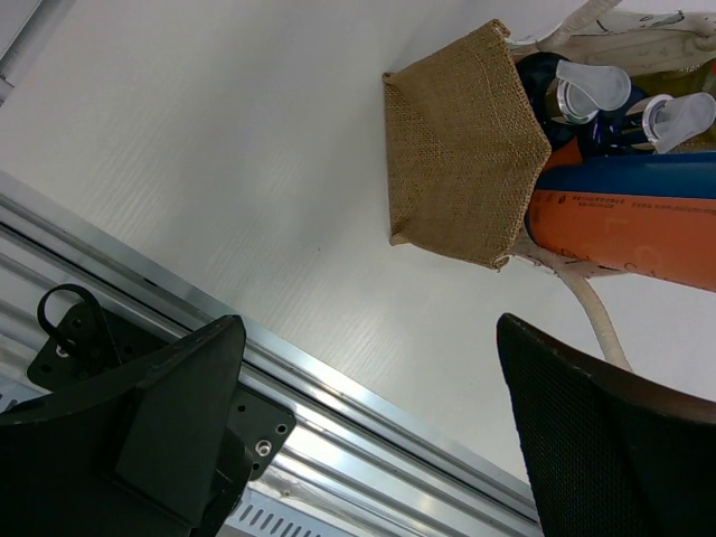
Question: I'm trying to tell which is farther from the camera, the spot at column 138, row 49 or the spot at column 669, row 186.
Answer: the spot at column 138, row 49

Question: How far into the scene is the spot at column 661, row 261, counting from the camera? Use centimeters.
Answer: 19.0 centimeters

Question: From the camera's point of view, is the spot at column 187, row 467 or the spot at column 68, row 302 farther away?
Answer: the spot at column 68, row 302

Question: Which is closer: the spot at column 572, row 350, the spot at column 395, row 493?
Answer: the spot at column 572, row 350

